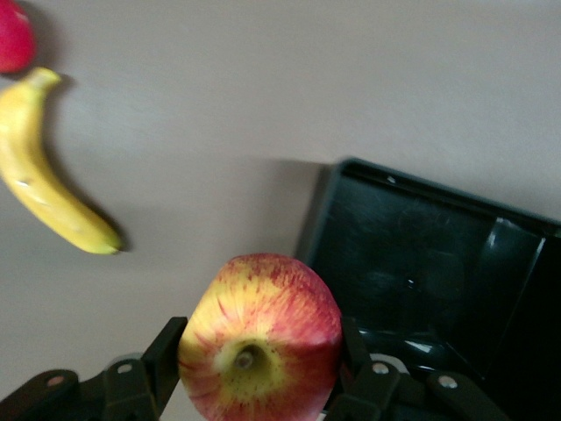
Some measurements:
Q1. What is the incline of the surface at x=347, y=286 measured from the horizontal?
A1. 1 degree

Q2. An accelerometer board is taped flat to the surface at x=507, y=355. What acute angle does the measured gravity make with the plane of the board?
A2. 7 degrees

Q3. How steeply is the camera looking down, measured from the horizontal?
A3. 79 degrees

